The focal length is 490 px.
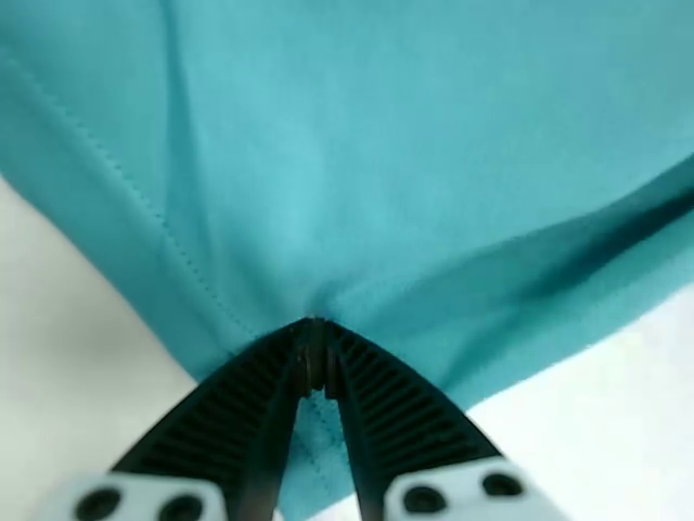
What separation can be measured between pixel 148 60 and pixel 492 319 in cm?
11.0

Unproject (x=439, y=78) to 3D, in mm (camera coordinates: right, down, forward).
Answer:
(25, -42, 120)

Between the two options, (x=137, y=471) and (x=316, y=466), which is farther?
(x=316, y=466)

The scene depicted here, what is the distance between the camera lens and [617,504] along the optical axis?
0.157 metres

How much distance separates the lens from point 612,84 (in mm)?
122

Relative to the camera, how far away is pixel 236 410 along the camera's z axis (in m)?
0.094

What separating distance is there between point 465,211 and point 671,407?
8.5 cm

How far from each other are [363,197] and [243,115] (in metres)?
0.035

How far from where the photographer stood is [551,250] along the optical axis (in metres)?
0.137

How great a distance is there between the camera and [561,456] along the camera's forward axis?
149 mm

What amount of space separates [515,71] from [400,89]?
0.093 ft

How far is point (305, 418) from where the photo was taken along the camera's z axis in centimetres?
13.2

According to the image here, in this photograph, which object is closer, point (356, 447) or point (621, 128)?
point (356, 447)

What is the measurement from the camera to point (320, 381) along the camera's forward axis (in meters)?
0.120

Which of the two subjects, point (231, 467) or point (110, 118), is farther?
point (110, 118)

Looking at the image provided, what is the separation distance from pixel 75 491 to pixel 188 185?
2.71 inches

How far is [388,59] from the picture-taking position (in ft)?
0.384

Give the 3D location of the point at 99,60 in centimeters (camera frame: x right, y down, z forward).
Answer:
(-5.1, -4.2, 10.8)

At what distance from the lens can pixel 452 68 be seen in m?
0.119

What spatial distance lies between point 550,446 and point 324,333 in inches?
3.18

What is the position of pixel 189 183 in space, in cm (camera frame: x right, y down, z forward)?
(-3.5, -1.7, 11.8)
